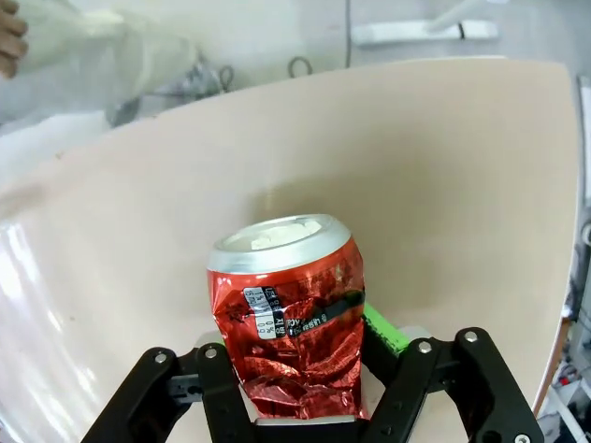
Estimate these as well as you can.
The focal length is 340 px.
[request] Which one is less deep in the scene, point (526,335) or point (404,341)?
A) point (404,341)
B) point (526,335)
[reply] A
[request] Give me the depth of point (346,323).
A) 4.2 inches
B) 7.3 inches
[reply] A
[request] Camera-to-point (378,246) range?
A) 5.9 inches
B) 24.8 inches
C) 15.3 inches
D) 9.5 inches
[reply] A
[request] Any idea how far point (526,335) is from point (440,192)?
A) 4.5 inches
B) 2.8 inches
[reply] A
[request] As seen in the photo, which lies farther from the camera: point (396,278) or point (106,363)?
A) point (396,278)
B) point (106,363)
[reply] B
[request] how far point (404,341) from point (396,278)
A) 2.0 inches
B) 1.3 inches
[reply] A
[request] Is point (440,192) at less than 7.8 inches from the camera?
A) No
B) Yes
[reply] B
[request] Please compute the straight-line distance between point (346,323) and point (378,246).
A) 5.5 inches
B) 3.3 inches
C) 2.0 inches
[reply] C
